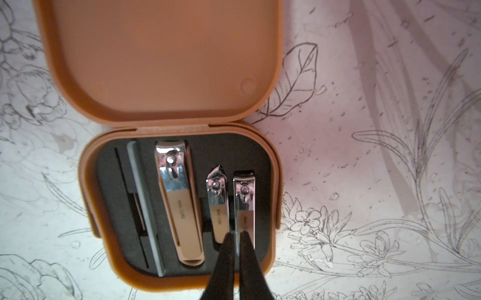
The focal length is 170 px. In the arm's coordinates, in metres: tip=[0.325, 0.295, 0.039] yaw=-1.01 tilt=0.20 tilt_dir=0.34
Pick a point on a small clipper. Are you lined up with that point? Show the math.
Small clipper: at (244, 208)
Going straight down, the gripper lands at: (237, 229)
Gap right in the picture ~ 0.005 m
Gap up in the picture ~ 0.015 m
Picture right, in the arm's axes = (cos(yaw), sin(yaw)) = (cos(-1.01), sin(-1.01)) = (0.532, -0.847)
Picture up, in the arm's axes = (-sin(yaw), cos(yaw)) = (0.847, 0.532)
Move = gap right * picture right + gap up * picture up = 0.005 * (0.532, -0.847) + 0.015 * (0.847, 0.532) = (0.015, 0.004) m
Target = tip + move = (0.325, 0.295) + (0.015, 0.004) = (0.340, 0.299) m
Length of the move = sqrt(0.015**2 + 0.004**2) = 0.016 m
Lined up (within 0.02 m)? 0.016 < 0.02, so yes
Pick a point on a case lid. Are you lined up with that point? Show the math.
Case lid: at (156, 51)
Going straight down, the gripper lands at: (237, 229)
Gap right in the picture ~ -0.041 m
Gap up in the picture ~ 0.094 m
Picture right, in the arm's axes = (cos(yaw), sin(yaw)) = (cos(-1.01), sin(-1.01)) = (0.532, -0.847)
Picture up, in the arm's axes = (-sin(yaw), cos(yaw)) = (0.847, 0.532)
Move = gap right * picture right + gap up * picture up = -0.041 * (0.532, -0.847) + 0.094 * (0.847, 0.532) = (0.058, 0.085) m
Target = tip + move = (0.325, 0.295) + (0.058, 0.085) = (0.383, 0.380) m
Length of the move = sqrt(0.058**2 + 0.085**2) = 0.103 m
Lined up (within 0.02 m)? 0.103 >= 0.02, so no
